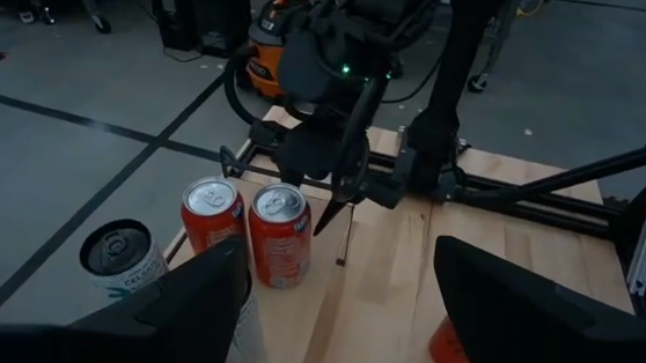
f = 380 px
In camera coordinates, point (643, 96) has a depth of 2.74 metres.
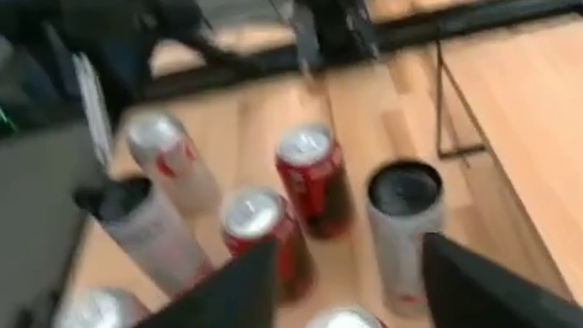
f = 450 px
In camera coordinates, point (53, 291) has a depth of 0.53 metres.
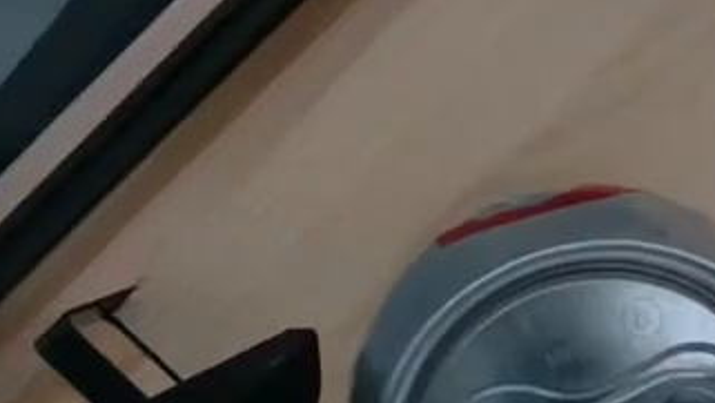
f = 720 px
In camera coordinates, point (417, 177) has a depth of 0.20 metres.
